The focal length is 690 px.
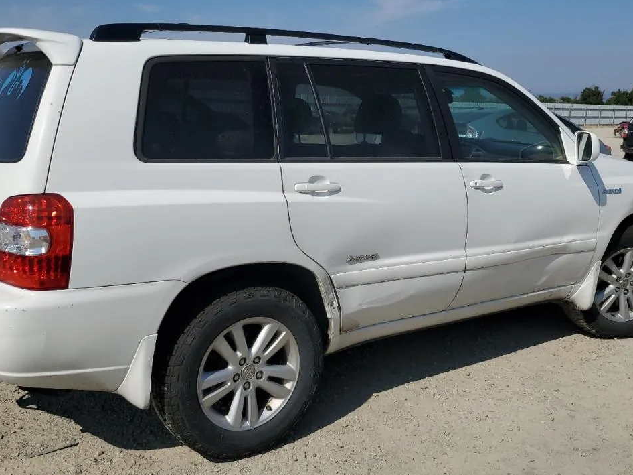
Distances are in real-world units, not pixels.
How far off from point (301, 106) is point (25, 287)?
58.4 inches

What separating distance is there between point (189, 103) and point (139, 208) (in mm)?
548

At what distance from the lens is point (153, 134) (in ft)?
9.25

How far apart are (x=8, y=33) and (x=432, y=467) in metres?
2.62

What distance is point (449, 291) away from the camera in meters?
3.72

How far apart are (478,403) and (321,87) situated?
186 cm

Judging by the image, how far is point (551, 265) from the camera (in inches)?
163

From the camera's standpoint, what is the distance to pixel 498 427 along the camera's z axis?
3.46 meters

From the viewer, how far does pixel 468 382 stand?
4.00 metres

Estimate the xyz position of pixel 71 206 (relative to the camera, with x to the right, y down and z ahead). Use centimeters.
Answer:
(-91, -11, 256)

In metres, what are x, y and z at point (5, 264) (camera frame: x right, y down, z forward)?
(-1.17, 0.10, 2.58)

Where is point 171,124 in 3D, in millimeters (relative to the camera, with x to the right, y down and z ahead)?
(-603, -468, 2878)

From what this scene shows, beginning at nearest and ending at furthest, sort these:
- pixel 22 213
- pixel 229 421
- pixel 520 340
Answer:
pixel 22 213 → pixel 229 421 → pixel 520 340

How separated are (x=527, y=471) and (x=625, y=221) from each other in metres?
2.21

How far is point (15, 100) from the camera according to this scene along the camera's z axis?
9.45ft

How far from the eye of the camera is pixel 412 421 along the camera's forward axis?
11.5 ft

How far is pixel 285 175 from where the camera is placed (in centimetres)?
310

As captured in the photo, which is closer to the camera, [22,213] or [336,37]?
[22,213]

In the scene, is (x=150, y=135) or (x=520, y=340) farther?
(x=520, y=340)

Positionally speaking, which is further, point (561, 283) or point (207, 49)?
point (561, 283)

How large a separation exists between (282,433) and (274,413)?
108 millimetres

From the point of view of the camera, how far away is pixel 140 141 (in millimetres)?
2772

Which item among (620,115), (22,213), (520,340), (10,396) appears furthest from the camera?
(620,115)
